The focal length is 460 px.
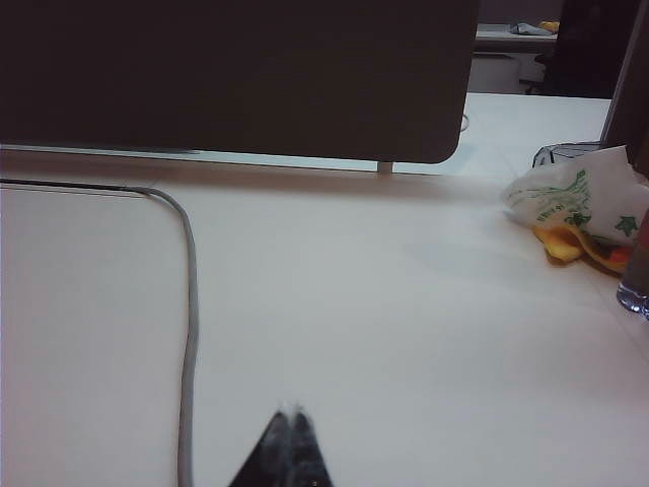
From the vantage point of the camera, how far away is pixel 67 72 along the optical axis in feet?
2.21

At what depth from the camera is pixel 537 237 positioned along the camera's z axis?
520 millimetres

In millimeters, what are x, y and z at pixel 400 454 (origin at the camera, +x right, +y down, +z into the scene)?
(41, 124, 272)

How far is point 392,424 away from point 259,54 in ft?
1.68

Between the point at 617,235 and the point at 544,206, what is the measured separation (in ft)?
0.26

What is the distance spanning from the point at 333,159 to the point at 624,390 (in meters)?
0.50

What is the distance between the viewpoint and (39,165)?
0.71 metres

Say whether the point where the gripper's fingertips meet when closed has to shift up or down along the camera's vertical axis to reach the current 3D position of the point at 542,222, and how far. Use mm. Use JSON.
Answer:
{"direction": "up", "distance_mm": 59}

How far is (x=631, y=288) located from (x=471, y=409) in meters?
0.21

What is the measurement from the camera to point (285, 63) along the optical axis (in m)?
0.62

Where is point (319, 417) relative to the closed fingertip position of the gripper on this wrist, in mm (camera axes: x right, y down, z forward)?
(2, 75, 199)

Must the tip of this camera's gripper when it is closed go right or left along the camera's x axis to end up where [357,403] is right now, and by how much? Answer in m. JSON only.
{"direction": "right", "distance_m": 0.027}

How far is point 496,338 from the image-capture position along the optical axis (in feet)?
1.20

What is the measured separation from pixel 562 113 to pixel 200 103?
87.2 cm

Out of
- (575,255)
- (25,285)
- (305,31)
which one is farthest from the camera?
(305,31)

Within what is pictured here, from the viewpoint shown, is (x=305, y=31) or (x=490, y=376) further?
(x=305, y=31)

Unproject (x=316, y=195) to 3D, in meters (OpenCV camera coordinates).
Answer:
(-0.018, -0.063, 0.622)

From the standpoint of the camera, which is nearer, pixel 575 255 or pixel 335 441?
pixel 335 441

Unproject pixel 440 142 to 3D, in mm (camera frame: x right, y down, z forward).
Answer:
(156, -140, 651)

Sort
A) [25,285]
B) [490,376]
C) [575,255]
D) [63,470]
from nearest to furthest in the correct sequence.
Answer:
[63,470] < [490,376] < [25,285] < [575,255]

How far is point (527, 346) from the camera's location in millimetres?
359

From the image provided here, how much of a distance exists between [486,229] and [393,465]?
34.0 cm

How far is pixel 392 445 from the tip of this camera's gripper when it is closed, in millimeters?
205

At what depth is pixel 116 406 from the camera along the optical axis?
29.9 centimetres

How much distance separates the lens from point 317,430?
28.5cm

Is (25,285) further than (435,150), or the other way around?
(435,150)

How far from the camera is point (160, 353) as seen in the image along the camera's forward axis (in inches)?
13.53
